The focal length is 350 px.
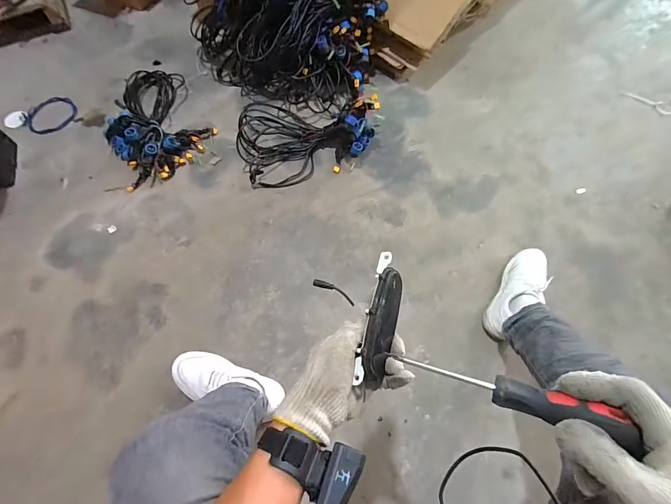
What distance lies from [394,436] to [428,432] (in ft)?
0.265

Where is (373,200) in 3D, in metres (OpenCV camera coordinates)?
(0.111, -0.149, 1.020)

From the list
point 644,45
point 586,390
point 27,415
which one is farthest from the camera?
point 644,45

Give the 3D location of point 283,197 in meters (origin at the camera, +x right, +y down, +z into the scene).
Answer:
(-0.150, -0.154, 1.008)

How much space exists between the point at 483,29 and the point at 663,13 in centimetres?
66.7

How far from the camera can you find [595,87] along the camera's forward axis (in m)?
1.129

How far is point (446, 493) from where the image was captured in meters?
0.760

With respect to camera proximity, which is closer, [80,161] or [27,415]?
[27,415]

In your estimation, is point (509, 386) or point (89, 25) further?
point (89, 25)

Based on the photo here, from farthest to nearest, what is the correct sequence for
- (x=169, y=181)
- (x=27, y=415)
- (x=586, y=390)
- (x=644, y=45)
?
(x=644, y=45) > (x=169, y=181) > (x=27, y=415) > (x=586, y=390)

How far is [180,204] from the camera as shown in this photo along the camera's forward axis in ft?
3.364

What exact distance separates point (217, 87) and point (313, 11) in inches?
15.96

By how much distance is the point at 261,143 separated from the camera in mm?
1076

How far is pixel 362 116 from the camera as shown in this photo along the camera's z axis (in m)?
0.987

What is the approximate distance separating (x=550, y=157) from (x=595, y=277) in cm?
37.7

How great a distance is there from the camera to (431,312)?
0.887 metres

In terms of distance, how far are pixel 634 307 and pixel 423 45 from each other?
3.043 ft

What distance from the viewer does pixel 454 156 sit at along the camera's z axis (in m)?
1.068

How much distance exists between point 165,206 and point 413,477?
0.944 m

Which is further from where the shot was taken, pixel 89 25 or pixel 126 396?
pixel 89 25

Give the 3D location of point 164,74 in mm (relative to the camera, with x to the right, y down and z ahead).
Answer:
(-575, -594, 1182)

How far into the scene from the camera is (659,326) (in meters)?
0.895

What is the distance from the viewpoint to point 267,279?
92.1cm
